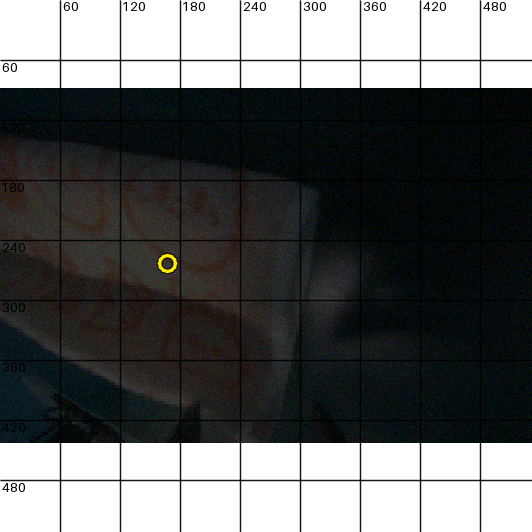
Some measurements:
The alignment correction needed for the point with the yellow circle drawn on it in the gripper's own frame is 31 millimetres left and 53 millimetres up.
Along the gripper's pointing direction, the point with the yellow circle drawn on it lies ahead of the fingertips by 27 millimetres.
